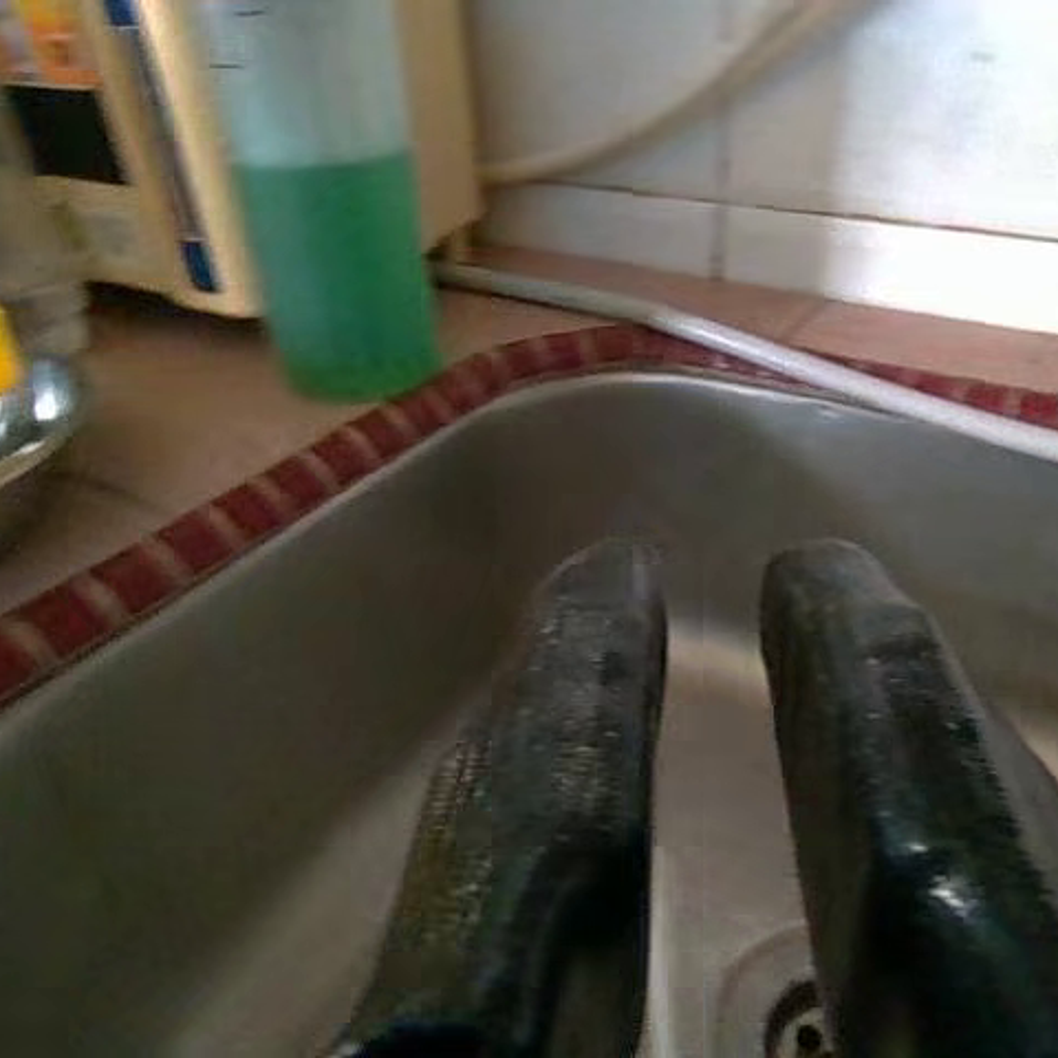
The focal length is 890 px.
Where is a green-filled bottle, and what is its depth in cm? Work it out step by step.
Location: (307, 67)
Opposite edges: (243, 205), (416, 184)
Span in pixels = sqrt((416 - 243)^2 + (205 - 184)^2) = 174 px
Actual span: about 5.5 cm
Distance from the camera = focal length * actual span / span in pixels = 890 * 5.5 / 174 = 28.1 cm
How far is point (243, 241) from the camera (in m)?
0.304
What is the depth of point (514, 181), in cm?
43.8
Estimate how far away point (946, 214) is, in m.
0.355
